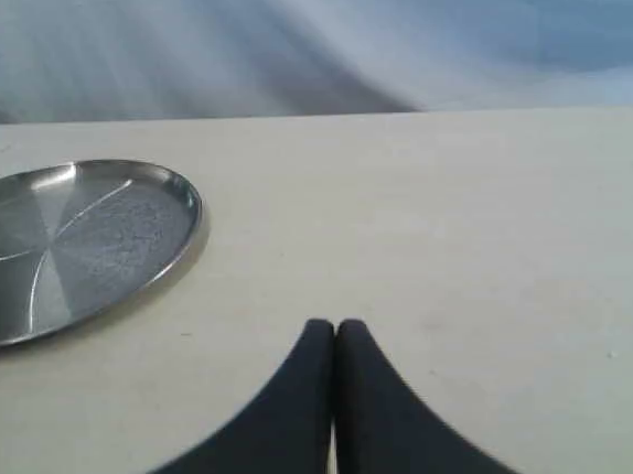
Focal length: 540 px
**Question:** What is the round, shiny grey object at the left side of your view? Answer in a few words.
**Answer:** A round metal tray

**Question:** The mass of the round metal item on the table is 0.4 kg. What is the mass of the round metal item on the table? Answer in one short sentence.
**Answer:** Its mass is 0.4 kg.

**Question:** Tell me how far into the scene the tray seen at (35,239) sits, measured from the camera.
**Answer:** around 47.8 centimetres

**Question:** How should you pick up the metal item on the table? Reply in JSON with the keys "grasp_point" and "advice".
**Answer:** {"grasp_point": "rim", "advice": "Grip the rim firmly and lift slowly, since the smooth metal may slip."}

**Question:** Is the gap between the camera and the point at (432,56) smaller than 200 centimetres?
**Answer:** yes

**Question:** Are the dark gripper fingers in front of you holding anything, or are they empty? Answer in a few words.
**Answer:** They are empty

